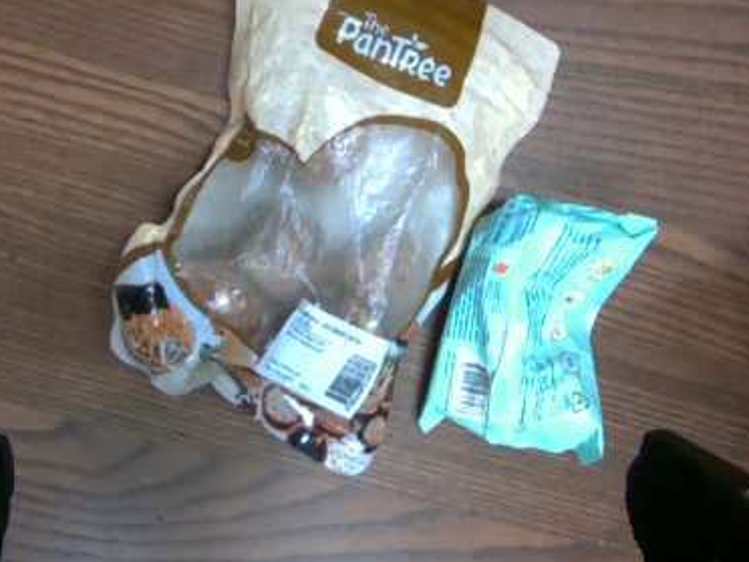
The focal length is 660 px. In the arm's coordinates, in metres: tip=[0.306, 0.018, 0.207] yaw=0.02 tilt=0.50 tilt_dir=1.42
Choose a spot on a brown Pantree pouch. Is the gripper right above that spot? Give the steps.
Brown Pantree pouch: pixel (278, 287)
Where the gripper would land: (270, 323)
Error right in the picture ≈ 0.003 m
Error up in the picture ≈ 0.016 m
Picture right, in the arm's axes = (cos(yaw), sin(yaw)) = (cos(0.02), sin(0.02)) = (1.000, 0.020)
Picture up, in the arm's axes = (-sin(yaw), cos(yaw)) = (-0.020, 1.000)
Move = error right · picture right + error up · picture up = 0.003 · (1.000, 0.020) + 0.016 · (-0.020, 1.000) = (0.003, 0.016) m
Target = tip + move = (0.306, 0.018) + (0.003, 0.016) = (0.309, 0.034) m
Length of the move = √(0.003² + 0.016²) = 0.016 m
Lined up (within 0.02 m)? 0.016 < 0.02, so yes
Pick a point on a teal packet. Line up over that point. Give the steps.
Teal packet: pixel (550, 256)
Where the gripper would land: (270, 323)
Error right in the picture ≈ 0.123 m
Error up in the picture ≈ 0.030 m
Picture right, in the arm's axes = (cos(yaw), sin(yaw)) = (cos(0.02), sin(0.02)) = (1.000, 0.020)
Picture up, in the arm's axes = (-sin(yaw), cos(yaw)) = (-0.020, 1.000)
Move = error right · picture right + error up · picture up = 0.123 · (1.000, 0.020) + 0.030 · (-0.020, 1.000) = (0.122, 0.032) m
Target = tip + move = (0.306, 0.018) + (0.122, 0.032) = (0.428, 0.050) m
Length of the move = √(0.122² + 0.032²) = 0.126 m
Lined up before the move (within 0.02 m)? 0.126 ≥ 0.02, so no
